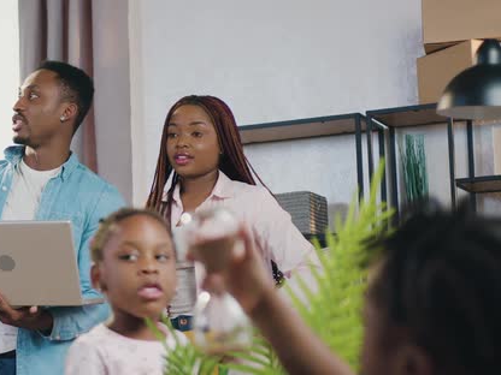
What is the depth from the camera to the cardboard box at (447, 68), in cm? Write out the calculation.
Opposite edges: (479, 40), (418, 103)
Physical size across the line of sight ≈ 28.6 cm
Size in the image = sqrt((479 - 418)^2 + (103 - 40)^2) = 88 px
Focal length ≈ 1110 px
Distance = focal length * physical size / size in the image = 1110 * 28.6 / 88 = 360.8 cm
